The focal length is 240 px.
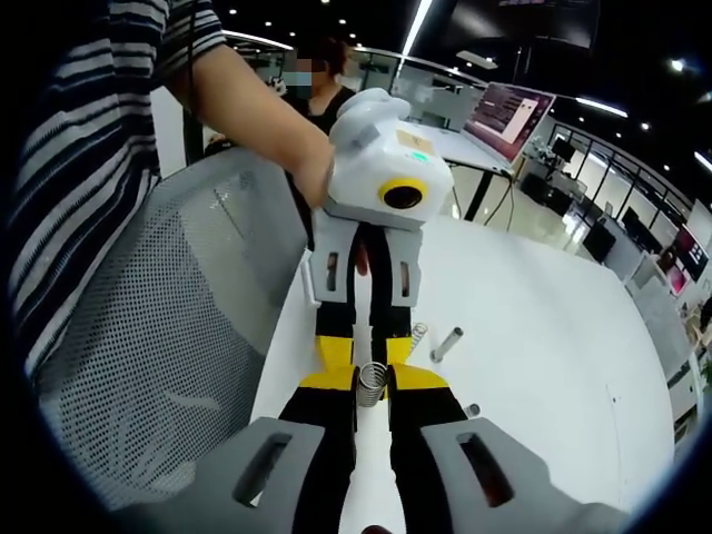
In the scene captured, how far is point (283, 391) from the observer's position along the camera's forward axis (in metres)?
0.197

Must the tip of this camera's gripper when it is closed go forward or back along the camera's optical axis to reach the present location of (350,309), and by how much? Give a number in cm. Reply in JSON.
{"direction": "forward", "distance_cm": 2.4}

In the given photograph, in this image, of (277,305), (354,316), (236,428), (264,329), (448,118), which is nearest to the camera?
(354,316)

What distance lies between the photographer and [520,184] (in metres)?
3.873

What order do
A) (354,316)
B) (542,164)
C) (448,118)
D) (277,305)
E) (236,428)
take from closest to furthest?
(354,316) → (236,428) → (277,305) → (542,164) → (448,118)

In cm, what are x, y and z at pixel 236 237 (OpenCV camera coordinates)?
(-14.8, -3.2, 24.6)

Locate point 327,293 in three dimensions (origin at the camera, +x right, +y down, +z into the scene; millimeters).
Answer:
(-23, 18, 147)

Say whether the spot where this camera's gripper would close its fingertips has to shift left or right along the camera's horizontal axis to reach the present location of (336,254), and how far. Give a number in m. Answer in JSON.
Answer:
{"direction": "left", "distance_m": 0.022}

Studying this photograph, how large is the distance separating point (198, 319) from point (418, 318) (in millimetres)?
257

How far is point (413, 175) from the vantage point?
0.115 m

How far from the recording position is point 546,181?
3.453m

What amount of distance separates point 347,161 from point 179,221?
173 millimetres

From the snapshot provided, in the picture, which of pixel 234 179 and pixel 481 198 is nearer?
pixel 234 179

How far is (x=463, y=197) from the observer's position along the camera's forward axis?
2564mm

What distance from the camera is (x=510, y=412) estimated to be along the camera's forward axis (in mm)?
202

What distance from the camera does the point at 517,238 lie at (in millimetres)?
545

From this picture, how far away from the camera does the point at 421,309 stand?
308 mm

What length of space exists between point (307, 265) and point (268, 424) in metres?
0.107

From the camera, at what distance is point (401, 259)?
170mm

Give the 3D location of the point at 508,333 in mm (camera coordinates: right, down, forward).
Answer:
(218, 102, 296)

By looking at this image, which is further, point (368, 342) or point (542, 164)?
point (542, 164)

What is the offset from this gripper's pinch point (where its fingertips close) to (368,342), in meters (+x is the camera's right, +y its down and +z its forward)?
(0.002, 0.026, 0.134)

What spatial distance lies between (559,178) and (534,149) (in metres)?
0.798

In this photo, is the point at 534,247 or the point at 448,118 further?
the point at 448,118

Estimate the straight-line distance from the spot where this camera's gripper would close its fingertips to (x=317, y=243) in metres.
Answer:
0.087

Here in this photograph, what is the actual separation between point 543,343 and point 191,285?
1.580ft

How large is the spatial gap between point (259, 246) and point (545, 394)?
1.453 feet
